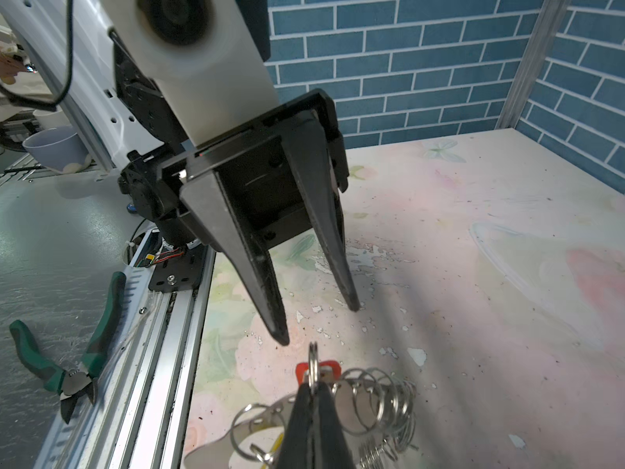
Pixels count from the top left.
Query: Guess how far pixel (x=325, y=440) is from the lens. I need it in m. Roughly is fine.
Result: I'd estimate 0.07 m.
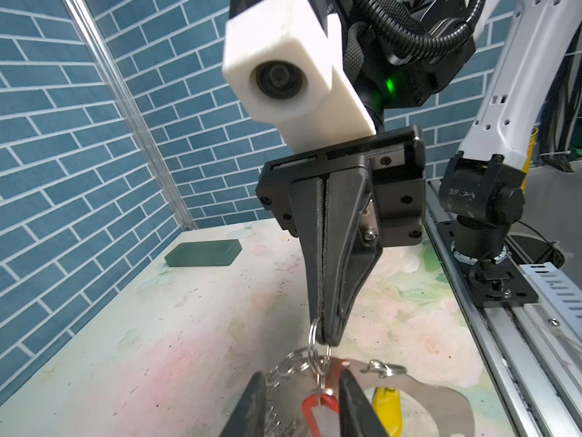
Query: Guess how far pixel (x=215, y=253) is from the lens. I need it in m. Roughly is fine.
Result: I'd estimate 0.58 m.
